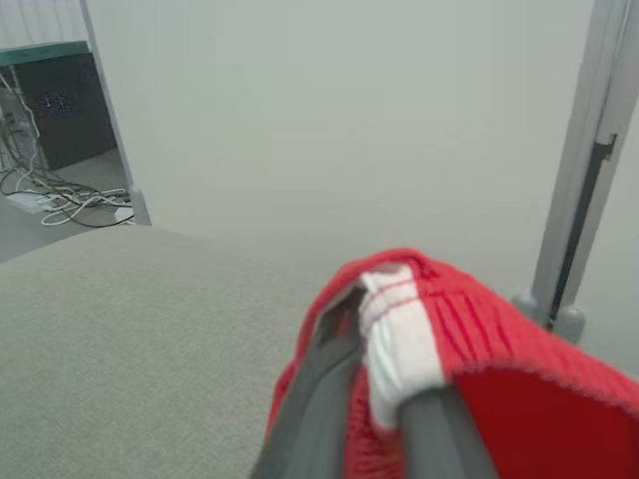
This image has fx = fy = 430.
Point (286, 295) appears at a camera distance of 45 centimetres.
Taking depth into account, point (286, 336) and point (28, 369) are 21 centimetres apart.
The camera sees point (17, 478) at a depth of 28 centimetres.
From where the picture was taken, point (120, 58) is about 97 centimetres away.
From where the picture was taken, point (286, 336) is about 38 centimetres away.
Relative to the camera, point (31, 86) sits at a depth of 196 centimetres.
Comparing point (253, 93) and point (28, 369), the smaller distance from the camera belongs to point (28, 369).
